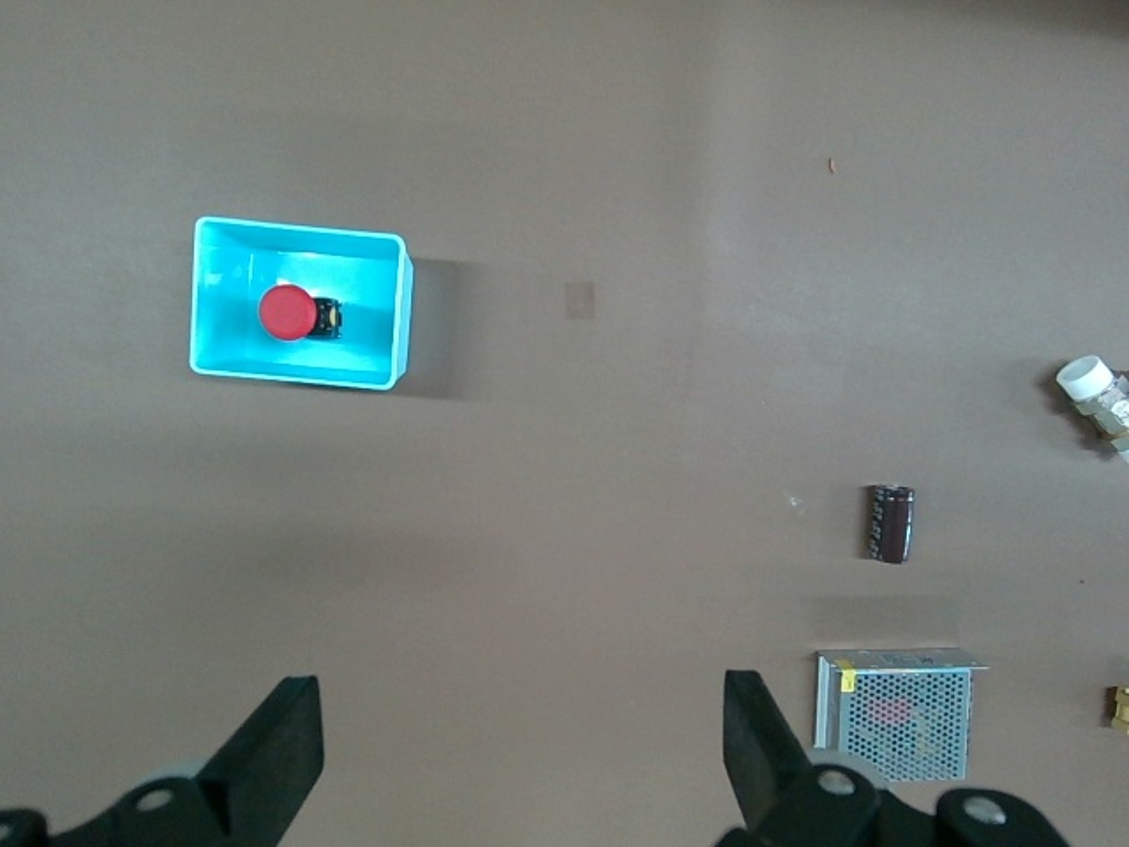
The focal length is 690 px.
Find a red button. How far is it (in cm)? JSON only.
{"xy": [288, 309], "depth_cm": 46.6}
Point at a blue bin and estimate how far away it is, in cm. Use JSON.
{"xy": [244, 256], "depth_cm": 52.1}
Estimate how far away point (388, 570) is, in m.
0.568
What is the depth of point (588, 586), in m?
0.577
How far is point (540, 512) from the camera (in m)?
0.569
